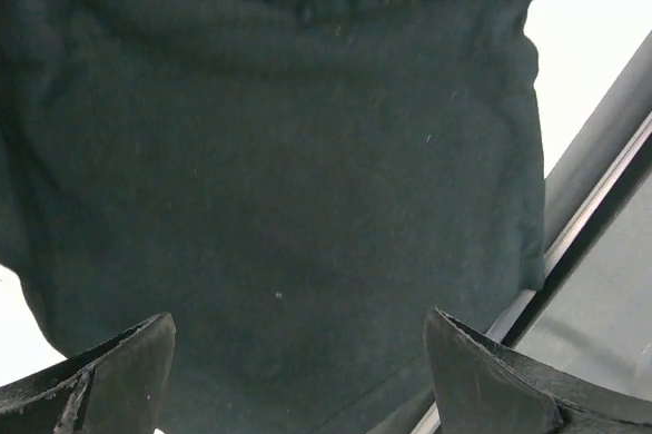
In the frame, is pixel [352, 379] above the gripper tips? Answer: No.
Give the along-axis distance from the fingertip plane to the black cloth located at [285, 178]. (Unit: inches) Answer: I'd say 2.0 inches.
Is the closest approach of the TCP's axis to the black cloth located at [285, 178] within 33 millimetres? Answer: yes
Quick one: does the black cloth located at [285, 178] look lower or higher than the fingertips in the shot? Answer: The black cloth located at [285, 178] is higher in the shot.
